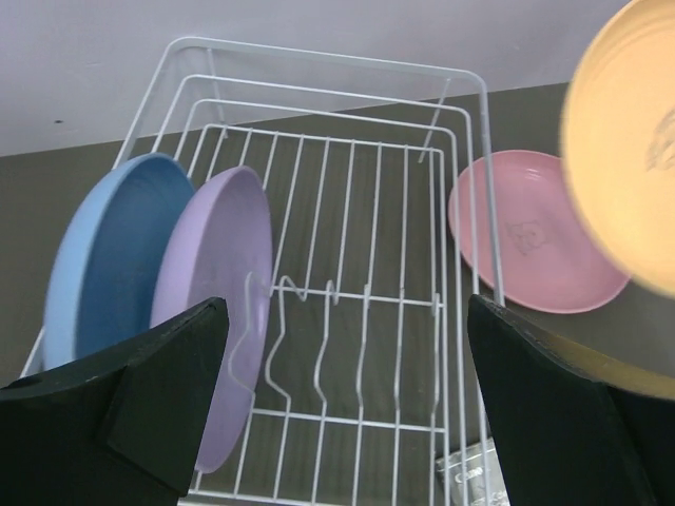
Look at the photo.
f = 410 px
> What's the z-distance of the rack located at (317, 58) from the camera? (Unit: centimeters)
around 43.7 centimeters
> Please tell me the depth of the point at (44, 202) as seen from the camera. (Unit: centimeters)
around 42.9 centimeters
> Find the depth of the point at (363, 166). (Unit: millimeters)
around 477 millimeters
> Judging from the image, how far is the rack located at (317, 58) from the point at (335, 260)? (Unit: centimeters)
around 21.7 centimeters
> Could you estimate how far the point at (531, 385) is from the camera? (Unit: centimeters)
around 9.6 centimeters
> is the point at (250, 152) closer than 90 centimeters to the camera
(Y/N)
Y
